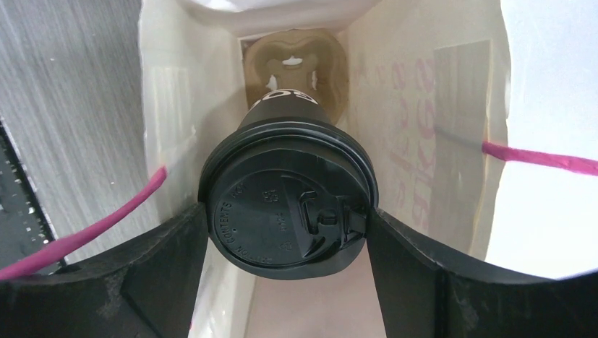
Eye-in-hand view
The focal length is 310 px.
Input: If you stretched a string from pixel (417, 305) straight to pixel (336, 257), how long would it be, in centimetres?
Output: 6.3
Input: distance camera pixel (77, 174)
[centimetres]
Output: 27.9
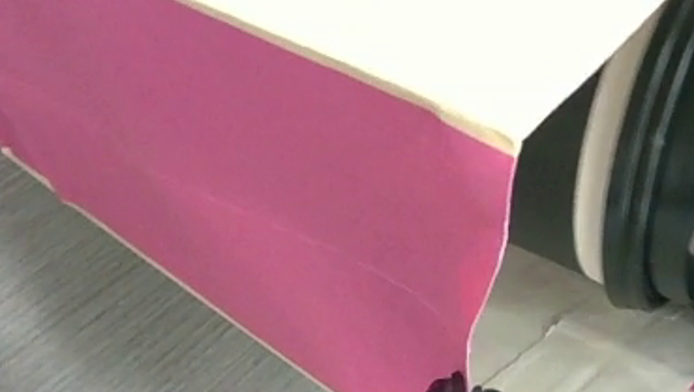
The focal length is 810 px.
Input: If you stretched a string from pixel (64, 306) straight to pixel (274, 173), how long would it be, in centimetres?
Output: 22.5
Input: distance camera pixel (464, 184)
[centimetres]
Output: 10.7
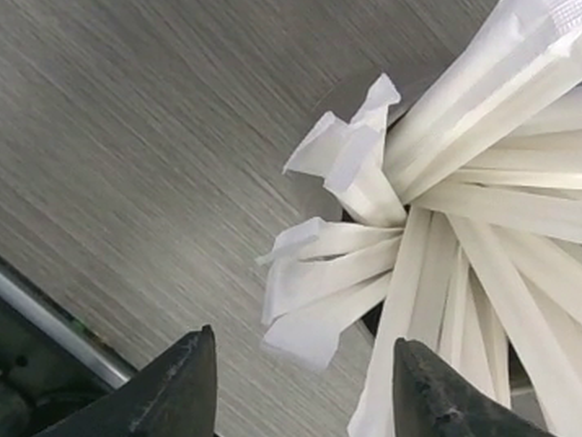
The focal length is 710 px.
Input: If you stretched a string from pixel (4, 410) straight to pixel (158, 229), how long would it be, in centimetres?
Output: 12.5
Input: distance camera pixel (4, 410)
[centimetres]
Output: 36.4
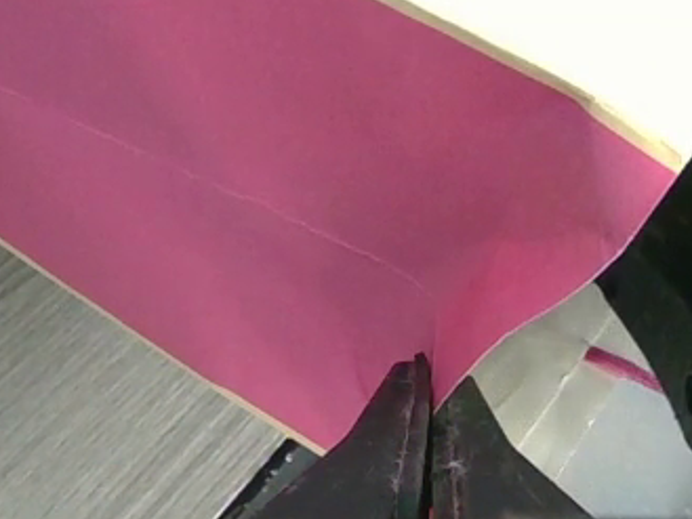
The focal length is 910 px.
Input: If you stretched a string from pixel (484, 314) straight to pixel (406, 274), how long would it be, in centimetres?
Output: 1.4
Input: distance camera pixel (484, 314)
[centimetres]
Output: 12.6
